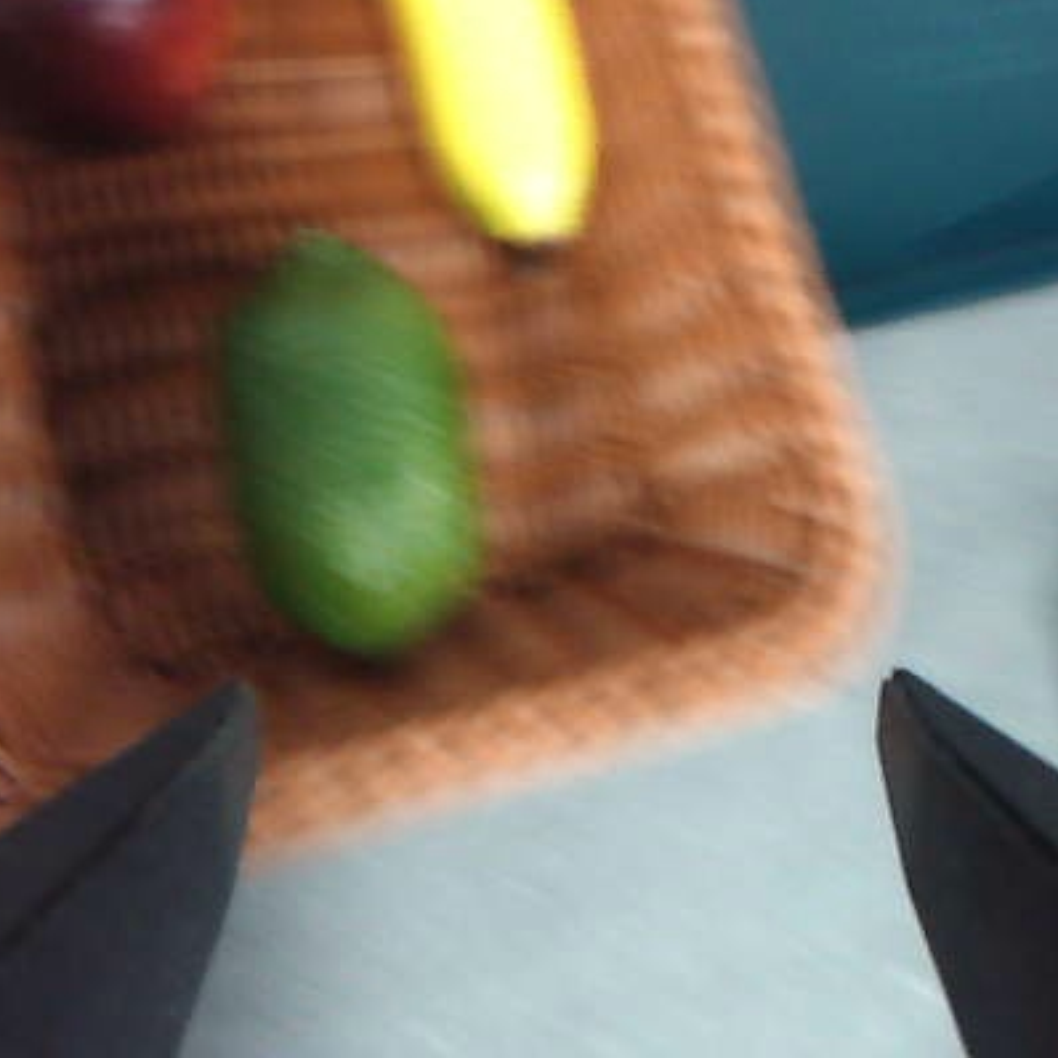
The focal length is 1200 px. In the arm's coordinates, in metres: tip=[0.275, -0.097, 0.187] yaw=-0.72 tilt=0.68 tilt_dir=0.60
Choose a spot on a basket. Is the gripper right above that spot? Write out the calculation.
Basket: pixel (769, 583)
Where the gripper would land: (464, 745)
Offset right in the image ≈ 0.066 m
Offset up in the image ≈ 0.034 m
Image right, in the arm's axes = (cos(yaw), sin(yaw)) = (cos(-0.72), sin(-0.72)) = (0.752, -0.659)
Image up, in the arm's axes = (-sin(yaw), cos(yaw)) = (0.659, 0.752)
Move = offset right * image right + offset up * image up = 0.066 * (0.752, -0.659) + 0.034 * (0.659, 0.752) = (0.072, -0.018) m
Goal = tip + move = (0.275, -0.097) + (0.072, -0.018) = (0.347, -0.115) m
Distance to move = sqrt(0.072^2 + (-0.018)^2) = 0.074 m
Lined up (within 0.02 m)? 0.074 >= 0.02, so no
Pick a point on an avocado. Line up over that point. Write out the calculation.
Avocado: pixel (346, 447)
Where the gripper would land: (464, 745)
Offset right in the image ≈ -0.024 m
Offset up in the image ≈ 0.055 m
Image right, in the arm's axes = (cos(yaw), sin(yaw)) = (cos(-0.72), sin(-0.72)) = (0.752, -0.659)
Image up, in the arm's axes = (-sin(yaw), cos(yaw)) = (0.659, 0.752)
Move = offset right * image right + offset up * image up = -0.024 * (0.752, -0.659) + 0.055 * (0.659, 0.752) = (0.018, 0.057) m
Goal = tip + move = (0.275, -0.097) + (0.018, 0.057) = (0.293, -0.040) m
Distance to move = sqrt(0.018^2 + 0.057^2) = 0.060 m
Lined up before moving (within 0.02 m)? 0.060 >= 0.02, so no
